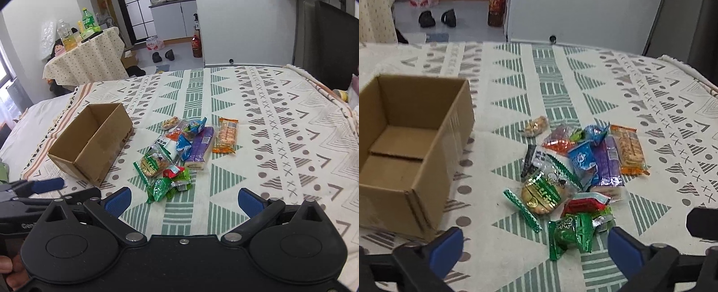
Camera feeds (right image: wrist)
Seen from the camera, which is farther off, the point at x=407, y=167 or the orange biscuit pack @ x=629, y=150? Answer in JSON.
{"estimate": "orange biscuit pack @ x=629, y=150"}
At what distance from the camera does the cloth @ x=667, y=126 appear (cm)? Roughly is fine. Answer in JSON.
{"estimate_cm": 51}
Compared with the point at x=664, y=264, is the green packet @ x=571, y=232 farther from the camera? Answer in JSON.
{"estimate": true}
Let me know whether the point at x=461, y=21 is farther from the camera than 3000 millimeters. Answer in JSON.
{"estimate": false}
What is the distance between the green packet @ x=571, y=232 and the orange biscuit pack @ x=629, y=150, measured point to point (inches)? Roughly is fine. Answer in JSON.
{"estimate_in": 8}
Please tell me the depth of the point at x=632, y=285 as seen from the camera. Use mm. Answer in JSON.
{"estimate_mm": 67}
